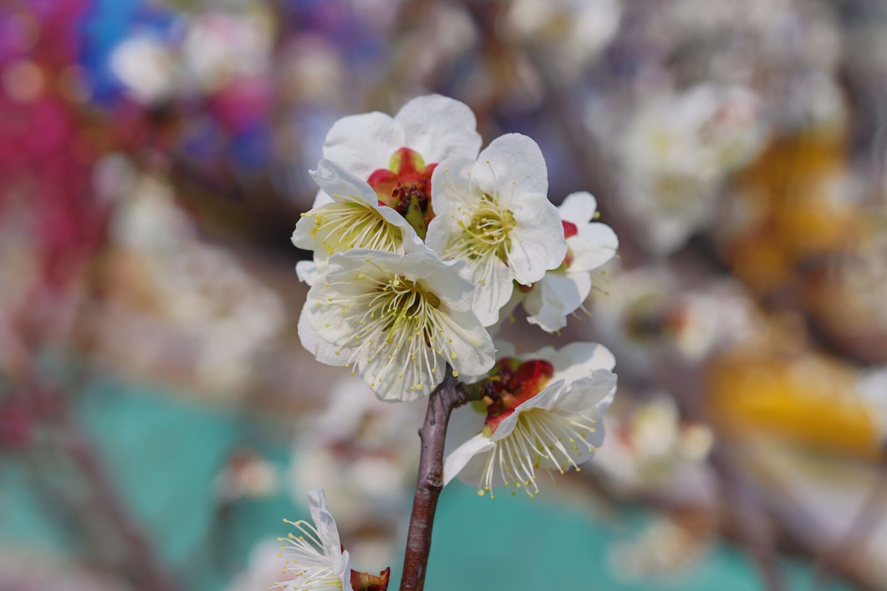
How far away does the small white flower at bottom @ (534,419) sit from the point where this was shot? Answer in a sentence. The small white flower at bottom @ (534,419) appears at a camera distance of 120 mm.
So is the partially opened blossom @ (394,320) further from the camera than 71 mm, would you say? Yes
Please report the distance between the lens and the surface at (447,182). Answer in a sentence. In camera coordinates, the surface at (447,182) has a depth of 108 mm.
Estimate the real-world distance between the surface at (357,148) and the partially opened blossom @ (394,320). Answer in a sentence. The 3D distance between the surface at (357,148) and the partially opened blossom @ (394,320) comes to 25 mm.
